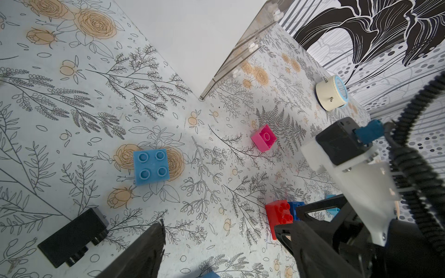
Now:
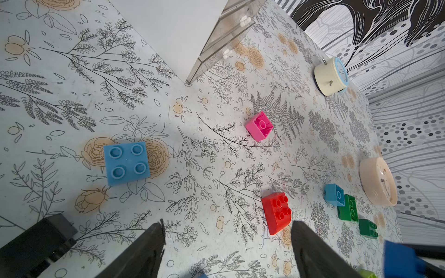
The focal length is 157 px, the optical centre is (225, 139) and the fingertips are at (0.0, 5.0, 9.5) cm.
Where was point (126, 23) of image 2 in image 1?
[152, 47]
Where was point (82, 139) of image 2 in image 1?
[114, 145]
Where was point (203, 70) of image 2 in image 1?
[215, 87]
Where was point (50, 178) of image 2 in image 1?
[89, 177]
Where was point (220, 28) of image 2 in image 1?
[233, 55]
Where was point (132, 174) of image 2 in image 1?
[156, 176]
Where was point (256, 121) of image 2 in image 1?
[261, 133]
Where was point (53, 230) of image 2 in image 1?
[91, 221]
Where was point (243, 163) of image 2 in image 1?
[249, 172]
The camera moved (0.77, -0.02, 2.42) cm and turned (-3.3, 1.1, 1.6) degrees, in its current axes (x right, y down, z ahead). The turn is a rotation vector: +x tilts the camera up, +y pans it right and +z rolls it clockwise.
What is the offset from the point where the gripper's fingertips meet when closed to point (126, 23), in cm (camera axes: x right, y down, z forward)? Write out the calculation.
In image 1: (152, 47)
Lens distortion: small
With the camera's turn undone = (152, 47) rotated by (3.3, -1.1, -1.6) degrees = (143, 36)
Disparity in x = 143 - 126 = 17 px
Pixels from centre = 143 - 225 = -82 px
Depth = (focal length × move right - pixels from centre × move ahead) / disparity = (157 × 0.77 - (-82) × 2.42) / 17 = (120.89 - (-198.44)) / 17 = 319.33 / 17 = 18.8 cm
Right of the camera ≈ -11.8 cm
Down from the camera ≈ -13.1 cm
From the fingertips = (right, down, depth) - fingertips = (-11.8, -13.1, 18.8) - (0.0, 5.0, 9.5) = (-11.8, -18.1, 9.3) cm
Would closing now pinch that exact spot? no
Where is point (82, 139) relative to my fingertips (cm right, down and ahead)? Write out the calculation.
In image 1: (114, 145)
Lens distortion: small
With the camera's turn undone = (114, 145) rotated by (3.3, -1.1, -1.6) degrees = (110, 139)
Disparity in x = 110 - 82 = 28 px
Pixels from centre = 110 - 225 = -115 px
Depth = (focal length × move right - pixels from centre × move ahead) / disparity = (157 × 0.77 - (-115) × 2.42) / 28 = (120.89 - (-278.3)) / 28 = 399.19 / 28 = 14.3 cm
Right of the camera = (x - centre x) × depth / focal length = (82 - 225) × 14.3 / 157 = -13.0 cm
Down from the camera = (y - centre y) × depth / focal length = (139 - 139) × 14.3 / 157 = 0.0 cm
From the fingertips = (right, down, depth) - fingertips = (-13.0, 0.0, 14.3) - (0.0, 5.0, 9.5) = (-13.0, -5.0, 4.8) cm
Would closing now pinch that exact spot? no
